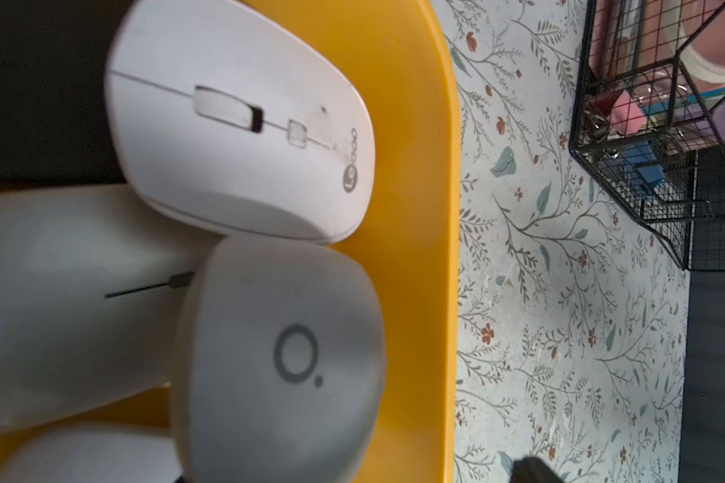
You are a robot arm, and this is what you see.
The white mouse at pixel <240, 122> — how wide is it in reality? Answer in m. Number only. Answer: 0.055
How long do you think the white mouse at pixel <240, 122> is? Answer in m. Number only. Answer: 0.080
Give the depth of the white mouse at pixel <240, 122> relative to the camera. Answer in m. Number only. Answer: 0.094
